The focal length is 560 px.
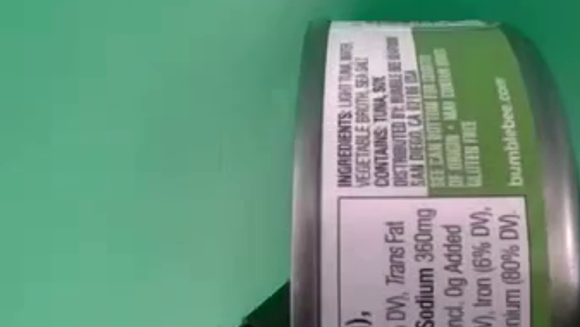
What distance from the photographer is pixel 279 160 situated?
0.497 feet

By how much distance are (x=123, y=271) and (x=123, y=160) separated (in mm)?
36

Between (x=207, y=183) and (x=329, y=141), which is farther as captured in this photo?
(x=207, y=183)

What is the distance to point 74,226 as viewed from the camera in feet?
0.55

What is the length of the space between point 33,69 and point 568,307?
13.9cm

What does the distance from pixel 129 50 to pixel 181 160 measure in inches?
1.22

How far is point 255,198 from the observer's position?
0.516 feet

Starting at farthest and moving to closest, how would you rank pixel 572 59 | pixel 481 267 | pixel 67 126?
pixel 67 126 → pixel 572 59 → pixel 481 267

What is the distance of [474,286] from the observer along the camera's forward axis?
6.0 centimetres

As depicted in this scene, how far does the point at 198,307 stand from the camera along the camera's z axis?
0.573 ft

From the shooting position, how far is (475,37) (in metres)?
0.08

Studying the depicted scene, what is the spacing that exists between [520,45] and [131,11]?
96 millimetres

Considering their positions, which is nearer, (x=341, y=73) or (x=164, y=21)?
(x=341, y=73)

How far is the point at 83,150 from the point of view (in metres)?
0.16

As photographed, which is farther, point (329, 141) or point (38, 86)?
point (38, 86)

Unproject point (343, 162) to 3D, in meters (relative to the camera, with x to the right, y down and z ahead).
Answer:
(0.007, 0.000, 0.067)

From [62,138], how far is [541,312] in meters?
0.14

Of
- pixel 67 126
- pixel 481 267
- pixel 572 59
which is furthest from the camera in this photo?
pixel 67 126

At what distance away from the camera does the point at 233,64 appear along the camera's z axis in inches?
5.63

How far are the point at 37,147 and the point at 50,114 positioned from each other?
0.037 ft

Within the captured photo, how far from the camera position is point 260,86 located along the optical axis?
0.14 m

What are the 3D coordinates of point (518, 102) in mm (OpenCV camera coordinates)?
(30, -8, 70)

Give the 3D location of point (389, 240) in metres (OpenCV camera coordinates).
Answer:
(0.011, 0.009, 0.062)
